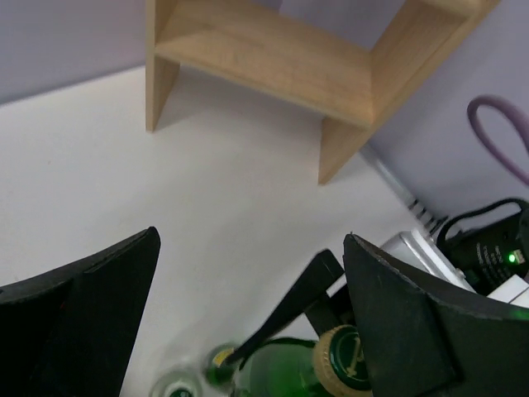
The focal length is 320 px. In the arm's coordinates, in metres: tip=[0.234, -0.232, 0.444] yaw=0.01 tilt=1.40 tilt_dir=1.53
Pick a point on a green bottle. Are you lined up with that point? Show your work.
Green bottle: pixel (336, 370)
Spot straight below the gripper: (174, 338)
Error right in the picture ~ 0.051 m
Error up in the picture ~ -0.053 m
Picture right, in the arm's axes = (cos(yaw), sin(yaw)) = (cos(0.01), sin(0.01)) = (1.000, 0.010)
Picture up, in the arm's axes = (-sin(yaw), cos(yaw)) = (-0.010, 1.000)
Move = error right * picture right + error up * picture up = 0.051 * (1.000, 0.010) + (-0.053) * (-0.010, 1.000) = (0.052, -0.052) m
New position = tip + move = (0.234, -0.232) + (0.052, -0.052) = (0.286, -0.284) m
Length of the move = sqrt(0.052**2 + (-0.052)**2) = 0.074 m
Lined up (within 0.02 m)? 0.074 >= 0.02, so no
